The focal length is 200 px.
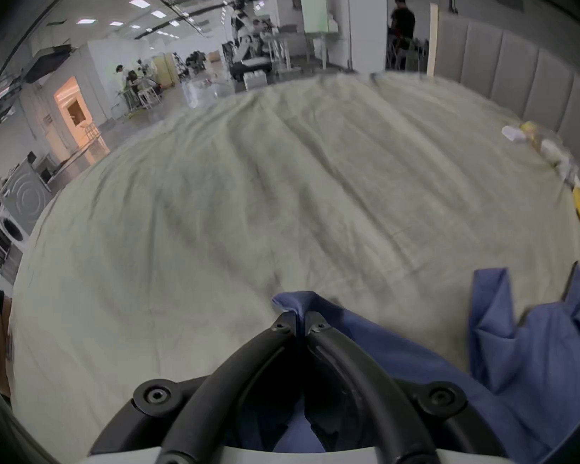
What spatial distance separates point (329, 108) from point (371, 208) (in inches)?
11.55

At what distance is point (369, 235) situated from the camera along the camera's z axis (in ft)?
0.58

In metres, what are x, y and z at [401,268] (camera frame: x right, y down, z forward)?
(0.097, 0.032, 0.156)

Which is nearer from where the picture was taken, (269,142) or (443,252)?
(443,252)

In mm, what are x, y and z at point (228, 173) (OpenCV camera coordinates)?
(-81, -76, 249)

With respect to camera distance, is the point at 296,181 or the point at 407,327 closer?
the point at 407,327

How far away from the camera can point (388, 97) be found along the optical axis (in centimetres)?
42.2

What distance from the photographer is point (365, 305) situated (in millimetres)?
142

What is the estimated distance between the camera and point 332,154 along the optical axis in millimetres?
257

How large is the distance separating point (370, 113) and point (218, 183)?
1.072ft

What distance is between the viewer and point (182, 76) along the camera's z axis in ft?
14.22

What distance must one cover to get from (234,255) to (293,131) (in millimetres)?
235

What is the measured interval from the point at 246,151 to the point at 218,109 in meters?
0.27

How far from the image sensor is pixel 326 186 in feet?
0.71

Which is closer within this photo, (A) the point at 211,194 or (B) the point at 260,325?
(B) the point at 260,325

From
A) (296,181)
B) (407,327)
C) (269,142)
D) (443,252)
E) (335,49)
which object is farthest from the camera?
(335,49)

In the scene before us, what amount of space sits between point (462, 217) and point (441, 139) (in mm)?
205

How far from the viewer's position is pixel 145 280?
16.5 centimetres

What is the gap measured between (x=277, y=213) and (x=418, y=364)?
181 mm

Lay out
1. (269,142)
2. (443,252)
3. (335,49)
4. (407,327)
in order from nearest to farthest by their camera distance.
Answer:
1. (407,327)
2. (443,252)
3. (269,142)
4. (335,49)

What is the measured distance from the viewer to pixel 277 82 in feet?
8.15

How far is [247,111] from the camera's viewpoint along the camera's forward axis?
0.39 meters

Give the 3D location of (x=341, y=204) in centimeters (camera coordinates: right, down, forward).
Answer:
(5.3, -2.9, 20.1)
